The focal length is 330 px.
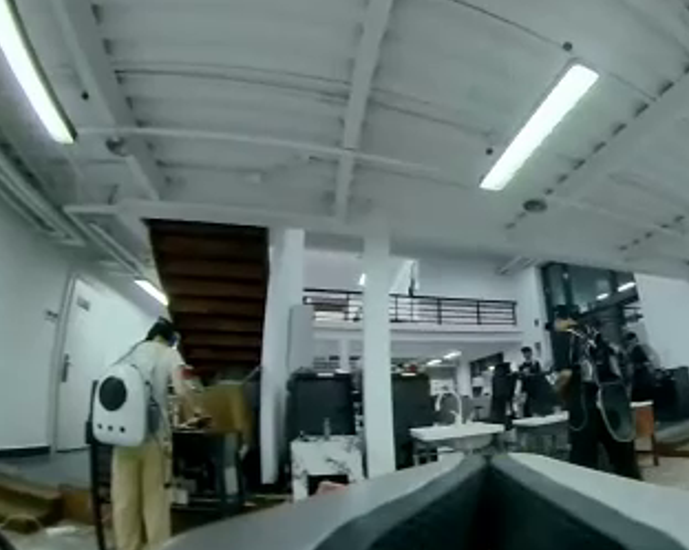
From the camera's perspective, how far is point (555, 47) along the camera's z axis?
1.426m

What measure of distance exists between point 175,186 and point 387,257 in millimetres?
2121

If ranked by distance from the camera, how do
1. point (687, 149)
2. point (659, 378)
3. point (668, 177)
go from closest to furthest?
point (687, 149) < point (668, 177) < point (659, 378)

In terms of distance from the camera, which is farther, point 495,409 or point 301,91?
point 495,409

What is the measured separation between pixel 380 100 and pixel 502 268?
4092mm

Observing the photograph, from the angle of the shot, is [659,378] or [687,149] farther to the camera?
[659,378]

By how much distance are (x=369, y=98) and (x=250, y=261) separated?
240.1cm

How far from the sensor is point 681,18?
922mm

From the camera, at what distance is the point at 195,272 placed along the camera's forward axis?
3.933 m

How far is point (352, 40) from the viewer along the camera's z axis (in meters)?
1.743

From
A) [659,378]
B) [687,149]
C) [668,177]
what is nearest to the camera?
[687,149]

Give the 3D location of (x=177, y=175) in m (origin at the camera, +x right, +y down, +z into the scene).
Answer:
(-1.557, -0.883, 3.143)

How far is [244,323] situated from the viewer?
172.94 inches

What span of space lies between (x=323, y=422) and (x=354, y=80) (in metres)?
2.580

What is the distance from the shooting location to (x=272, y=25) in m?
1.720

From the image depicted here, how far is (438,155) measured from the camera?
2532 mm

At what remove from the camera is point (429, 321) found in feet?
17.748

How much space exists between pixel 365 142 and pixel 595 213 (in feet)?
8.164

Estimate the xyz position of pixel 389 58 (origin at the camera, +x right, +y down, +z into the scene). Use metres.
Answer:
(0.183, -1.272, 1.808)

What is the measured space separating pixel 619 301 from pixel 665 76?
156.76 inches

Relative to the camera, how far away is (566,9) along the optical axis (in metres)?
1.208

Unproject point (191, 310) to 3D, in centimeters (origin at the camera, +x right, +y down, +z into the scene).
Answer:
(-186.6, 40.5, 422.1)

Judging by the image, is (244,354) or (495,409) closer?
(495,409)
